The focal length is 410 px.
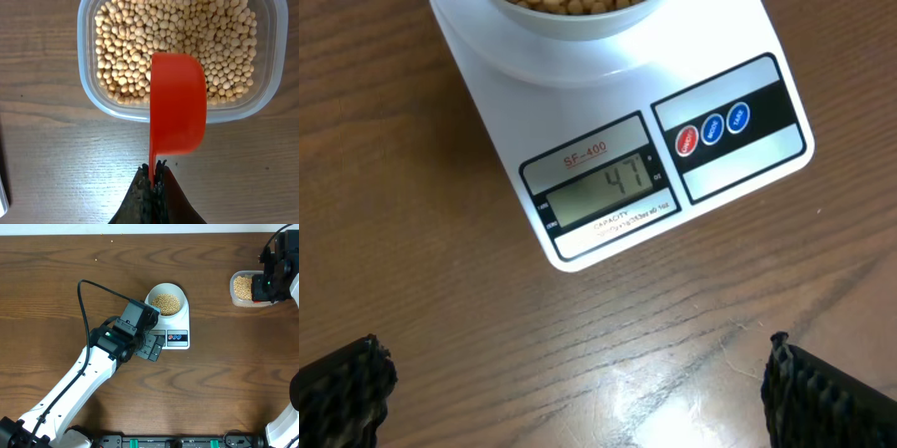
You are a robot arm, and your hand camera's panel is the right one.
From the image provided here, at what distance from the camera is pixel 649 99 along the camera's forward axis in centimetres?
20.2

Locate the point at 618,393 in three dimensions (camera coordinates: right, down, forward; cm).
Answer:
(1.1, 9.4, 22.4)

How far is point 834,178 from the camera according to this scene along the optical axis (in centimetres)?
22.9

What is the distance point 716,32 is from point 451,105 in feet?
0.470

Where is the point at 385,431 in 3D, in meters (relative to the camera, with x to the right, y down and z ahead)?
(-0.118, 0.115, 0.218)

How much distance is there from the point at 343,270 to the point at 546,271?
0.368 ft

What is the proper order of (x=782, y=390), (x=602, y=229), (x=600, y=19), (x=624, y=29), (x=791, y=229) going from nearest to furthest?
(x=782, y=390)
(x=600, y=19)
(x=624, y=29)
(x=602, y=229)
(x=791, y=229)

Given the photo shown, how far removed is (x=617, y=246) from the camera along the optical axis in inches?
8.22

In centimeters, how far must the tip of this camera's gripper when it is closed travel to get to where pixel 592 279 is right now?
12.8

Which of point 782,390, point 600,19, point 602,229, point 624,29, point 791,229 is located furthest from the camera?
point 791,229

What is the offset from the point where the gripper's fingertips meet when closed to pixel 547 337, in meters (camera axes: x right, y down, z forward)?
(-0.023, 0.029, 0.127)

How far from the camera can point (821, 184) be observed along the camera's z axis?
22.9 centimetres

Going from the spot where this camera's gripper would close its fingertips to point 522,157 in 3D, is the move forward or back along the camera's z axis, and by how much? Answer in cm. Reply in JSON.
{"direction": "forward", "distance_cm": 10.4}

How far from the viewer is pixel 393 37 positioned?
0.216 metres

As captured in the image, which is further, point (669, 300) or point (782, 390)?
point (669, 300)

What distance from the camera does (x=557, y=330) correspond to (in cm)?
22.2

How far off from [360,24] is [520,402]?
0.227 metres

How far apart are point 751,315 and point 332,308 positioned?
9.10 inches

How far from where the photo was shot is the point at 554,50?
0.181 meters

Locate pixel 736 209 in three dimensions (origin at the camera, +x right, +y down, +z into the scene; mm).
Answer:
(76, -8, 227)

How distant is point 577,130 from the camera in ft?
0.658

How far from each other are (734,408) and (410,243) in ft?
0.662

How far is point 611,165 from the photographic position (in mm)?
205

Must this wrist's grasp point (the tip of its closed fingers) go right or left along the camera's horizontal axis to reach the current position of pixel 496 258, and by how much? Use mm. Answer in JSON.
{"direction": "left", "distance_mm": 51}

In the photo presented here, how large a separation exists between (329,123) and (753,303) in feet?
0.836

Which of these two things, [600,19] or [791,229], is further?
[791,229]

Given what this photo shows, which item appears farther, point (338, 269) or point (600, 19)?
point (338, 269)
